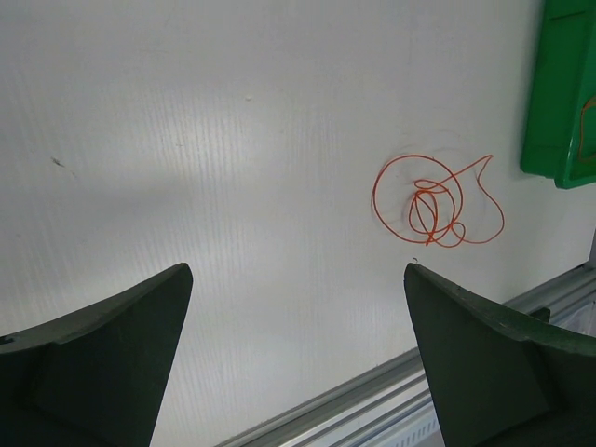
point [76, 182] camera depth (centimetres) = 23.1
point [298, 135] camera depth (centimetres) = 30.6
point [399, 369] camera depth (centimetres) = 46.2
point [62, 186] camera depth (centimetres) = 22.8
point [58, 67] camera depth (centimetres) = 21.3
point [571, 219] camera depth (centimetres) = 60.7
